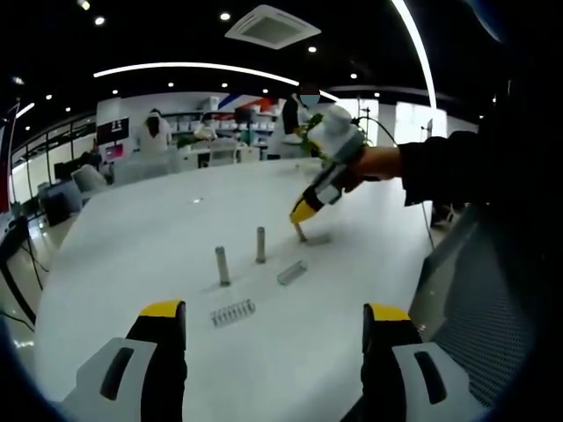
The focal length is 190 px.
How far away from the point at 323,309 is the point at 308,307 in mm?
19

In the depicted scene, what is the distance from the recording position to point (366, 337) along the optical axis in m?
0.075

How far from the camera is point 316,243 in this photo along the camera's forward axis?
1.141ft

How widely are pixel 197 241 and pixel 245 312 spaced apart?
19.3cm

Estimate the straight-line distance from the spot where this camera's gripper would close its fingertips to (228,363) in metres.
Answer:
0.100

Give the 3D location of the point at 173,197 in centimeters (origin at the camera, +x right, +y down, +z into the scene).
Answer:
(-36.9, -6.9, 57.4)

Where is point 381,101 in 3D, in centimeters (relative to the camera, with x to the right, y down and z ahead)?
(269.9, -306.9, 369.5)

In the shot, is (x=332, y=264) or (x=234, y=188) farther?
(x=234, y=188)

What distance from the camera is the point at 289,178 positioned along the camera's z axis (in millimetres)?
853

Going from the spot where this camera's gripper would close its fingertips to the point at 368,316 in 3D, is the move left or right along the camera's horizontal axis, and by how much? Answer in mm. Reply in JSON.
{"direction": "right", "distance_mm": 47}

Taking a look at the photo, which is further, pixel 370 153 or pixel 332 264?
pixel 332 264

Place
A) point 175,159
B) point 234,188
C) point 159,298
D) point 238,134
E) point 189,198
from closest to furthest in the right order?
point 159,298 → point 189,198 → point 234,188 → point 175,159 → point 238,134

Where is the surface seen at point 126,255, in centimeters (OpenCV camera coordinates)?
(-29.2, 7.3, 26.1)

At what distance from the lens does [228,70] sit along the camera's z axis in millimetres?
3408

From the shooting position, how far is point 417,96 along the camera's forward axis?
2906mm

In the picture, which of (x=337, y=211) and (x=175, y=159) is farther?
(x=175, y=159)

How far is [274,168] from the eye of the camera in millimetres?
1111

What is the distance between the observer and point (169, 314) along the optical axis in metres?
0.076

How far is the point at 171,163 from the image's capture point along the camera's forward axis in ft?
3.585

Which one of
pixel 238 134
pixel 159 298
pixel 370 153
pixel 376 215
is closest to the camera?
pixel 159 298

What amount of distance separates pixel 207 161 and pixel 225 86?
2805mm

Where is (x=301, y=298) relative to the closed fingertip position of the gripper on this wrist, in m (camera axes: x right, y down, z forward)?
(0.024, 0.046, 0.107)

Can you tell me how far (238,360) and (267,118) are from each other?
504.9 centimetres

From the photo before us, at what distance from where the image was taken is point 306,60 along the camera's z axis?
3018 millimetres

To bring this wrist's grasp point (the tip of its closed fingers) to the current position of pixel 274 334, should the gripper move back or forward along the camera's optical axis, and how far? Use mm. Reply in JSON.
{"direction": "forward", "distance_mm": 57}

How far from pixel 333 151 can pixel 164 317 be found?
268 mm

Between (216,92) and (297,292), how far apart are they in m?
5.187
